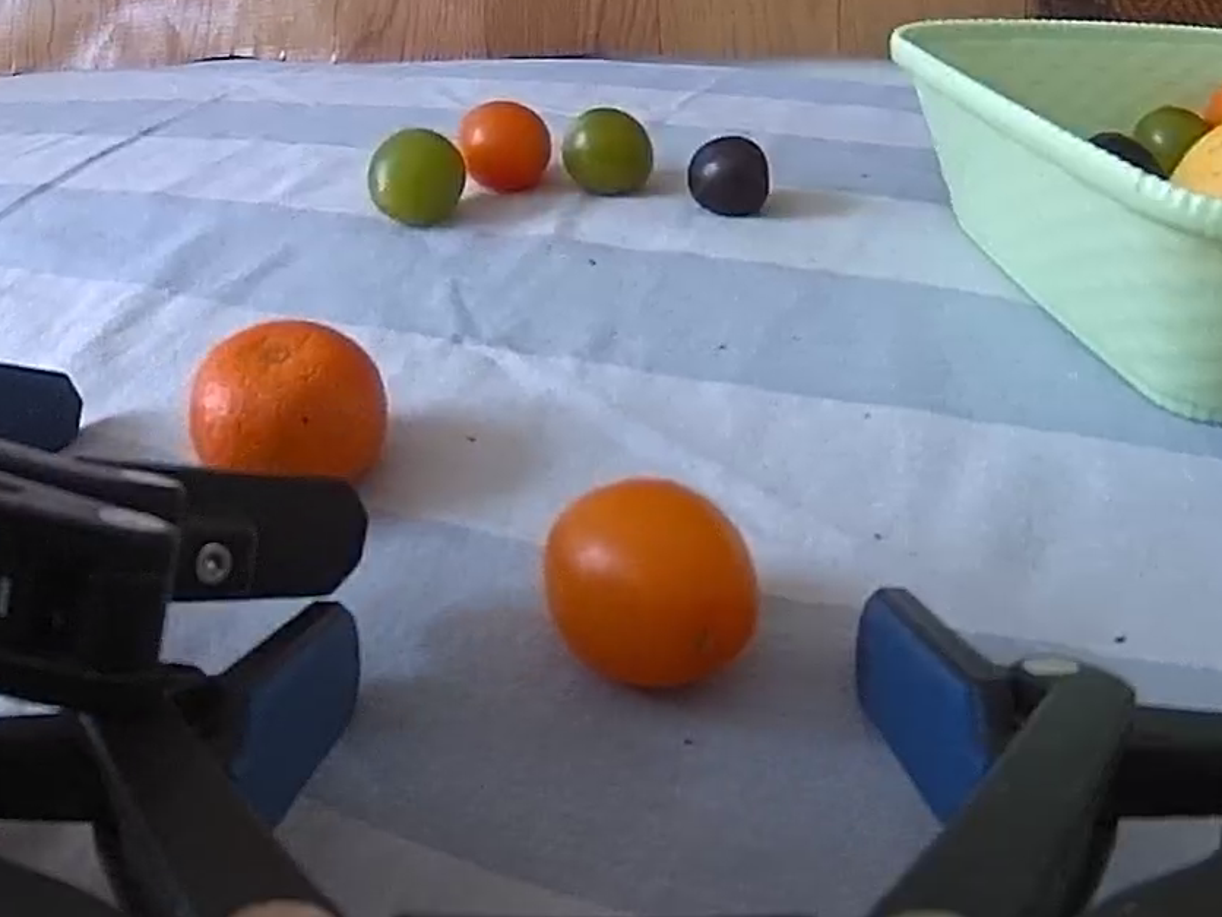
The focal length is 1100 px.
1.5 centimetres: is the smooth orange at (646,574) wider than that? Yes
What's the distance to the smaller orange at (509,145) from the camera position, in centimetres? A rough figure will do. 34 centimetres
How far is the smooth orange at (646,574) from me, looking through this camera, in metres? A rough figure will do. 0.15 metres
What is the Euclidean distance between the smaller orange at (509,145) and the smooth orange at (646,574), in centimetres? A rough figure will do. 21 centimetres
